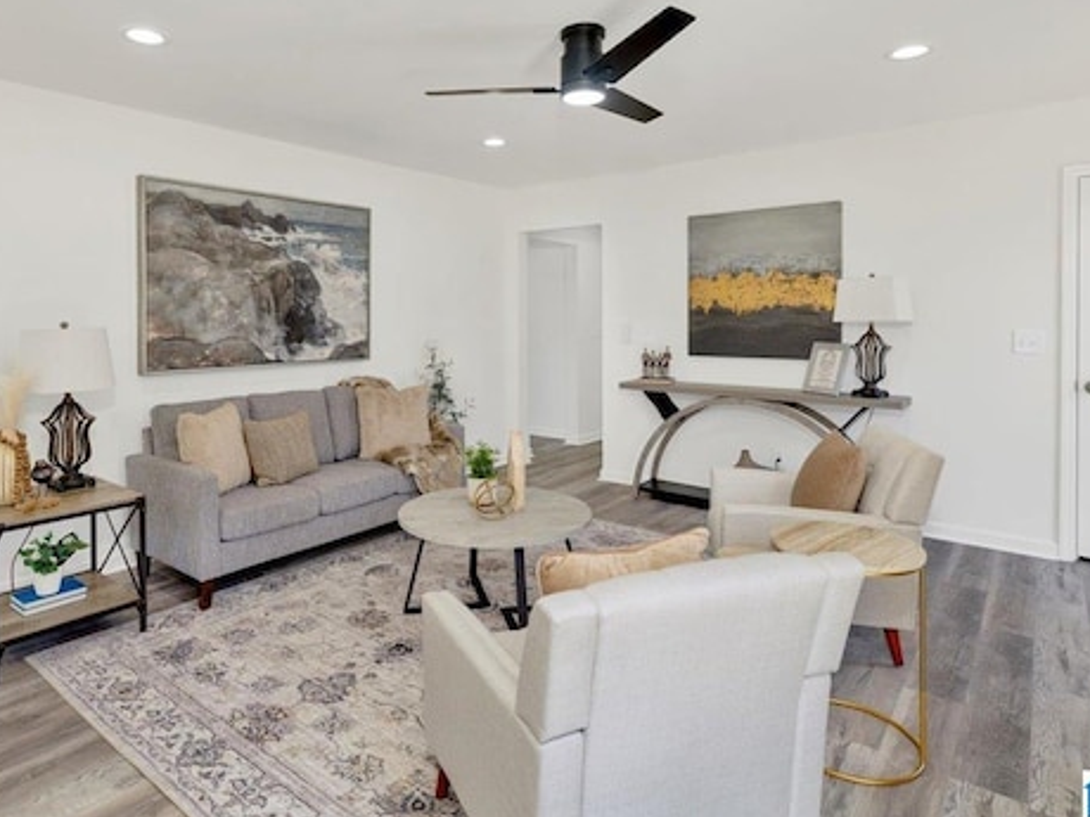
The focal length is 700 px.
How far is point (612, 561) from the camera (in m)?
1.586
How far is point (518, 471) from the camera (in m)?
3.039
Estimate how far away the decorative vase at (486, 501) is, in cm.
299.2
